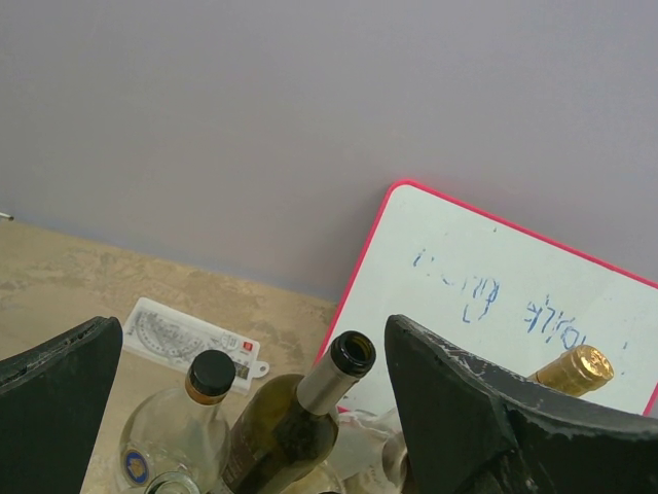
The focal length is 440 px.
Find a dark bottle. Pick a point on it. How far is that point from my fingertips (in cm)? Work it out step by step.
Where the fingertips would meet: pixel (250, 326), depth ≈ 14.8 cm
Dark bottle: pixel (284, 432), depth ≈ 32.2 cm
Ahead = object depth - fingertip depth = 32.2 - 14.8 = 17.4 cm
Right of the fingertips ≈ 1.5 cm
Down from the fingertips ≈ 10.7 cm
Total distance = √(ahead² + right² + down²) = √(17.4² + 1.5² + 10.7²) = 20.5 cm
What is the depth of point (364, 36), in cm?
43.7
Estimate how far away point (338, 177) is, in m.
0.55
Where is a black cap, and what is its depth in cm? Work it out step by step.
Location: (211, 369)
Opposite edges: (203, 393), (221, 351)
Size in the image = √((221 - 203)² + (393 - 351)²) = 46 px
Real size ≈ 2.7 cm
Distance = focal length · real size / size in the image = 440 · 2.7 / 46 = 25.8 cm
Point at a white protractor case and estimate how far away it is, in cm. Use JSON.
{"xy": [169, 334], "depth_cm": 56.7}
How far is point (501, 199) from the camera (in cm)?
55.7
